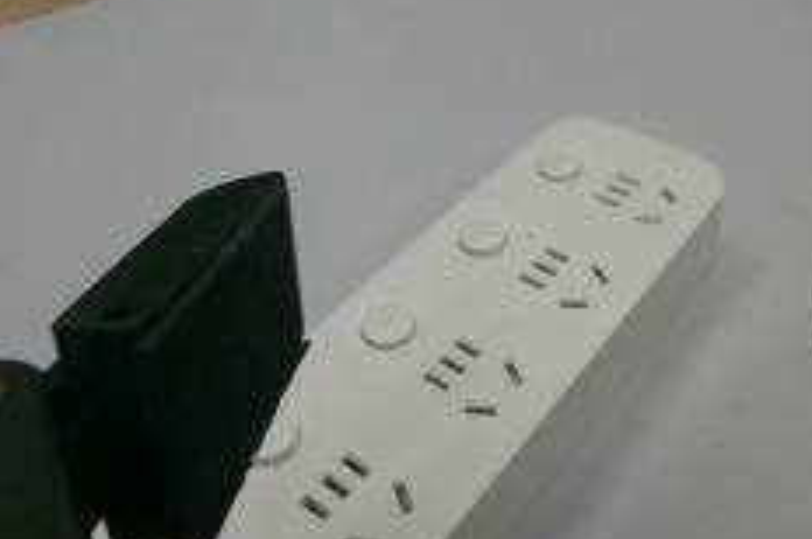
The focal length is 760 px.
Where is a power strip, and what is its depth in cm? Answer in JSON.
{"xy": [470, 358], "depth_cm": 20.0}
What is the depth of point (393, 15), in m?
0.414
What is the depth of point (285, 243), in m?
0.102
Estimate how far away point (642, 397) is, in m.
0.224
